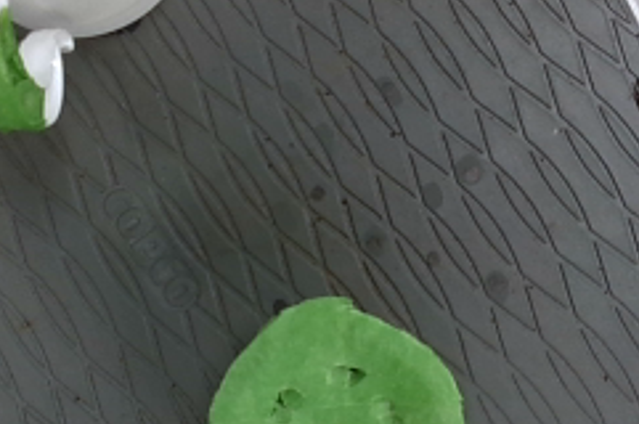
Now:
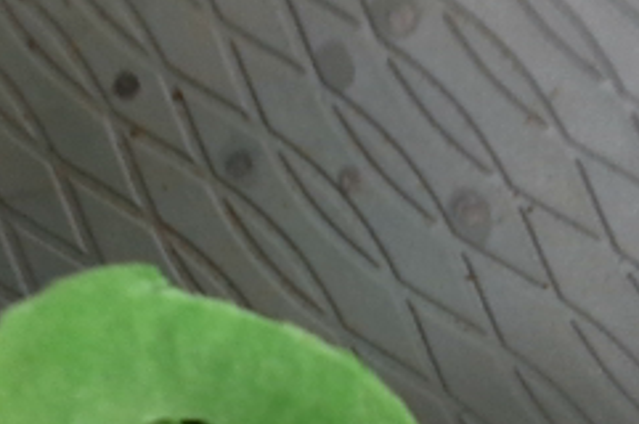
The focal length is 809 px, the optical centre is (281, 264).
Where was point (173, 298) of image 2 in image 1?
[355, 313]
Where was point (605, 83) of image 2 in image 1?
[581, 223]
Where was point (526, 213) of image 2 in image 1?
[528, 289]
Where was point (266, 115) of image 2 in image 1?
[391, 218]
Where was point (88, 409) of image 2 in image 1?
[312, 356]
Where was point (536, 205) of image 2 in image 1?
[534, 285]
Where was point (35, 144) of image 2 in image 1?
[266, 220]
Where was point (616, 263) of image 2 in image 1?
[574, 323]
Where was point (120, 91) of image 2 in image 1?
[314, 196]
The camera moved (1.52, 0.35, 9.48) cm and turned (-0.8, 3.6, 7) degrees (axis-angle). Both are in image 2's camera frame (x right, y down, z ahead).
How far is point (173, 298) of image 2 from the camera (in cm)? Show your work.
Match in image 1: (355, 313)
Lens distortion: small
With the camera's turn undone = (355, 313) rotated by (0.8, -3.6, -7) degrees = (309, 295)
Disparity in x = 309 - 173 = 136 px
Pixels from centre = 309 - 281 = 28 px
Depth = (focal length × move right - pixels from centre × move ahead) / disparity = (809 × 1.52 - 28 × 9.48) / 136 = (1229.68 - 265.44) / 136 = 964.24 / 136 = 7.1 cm
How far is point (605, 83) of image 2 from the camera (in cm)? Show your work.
Match in image 1: (581, 223)
Lens distortion: small
With the camera's turn undone = (581, 223) rotated by (0.8, -3.6, -7) degrees = (517, 180)
Disparity in y = 180 - 83 = 97 px
Pixels from centre = 180 - 264 = -84 px
Depth = (focal length × move down - pixels from centre × move ahead) / disparity = (809 × 0.35 - (-84) × 9.48) / 97 = (283.15 - (-796.32)) / 97 = 1079.47 / 97 = 11.1 cm
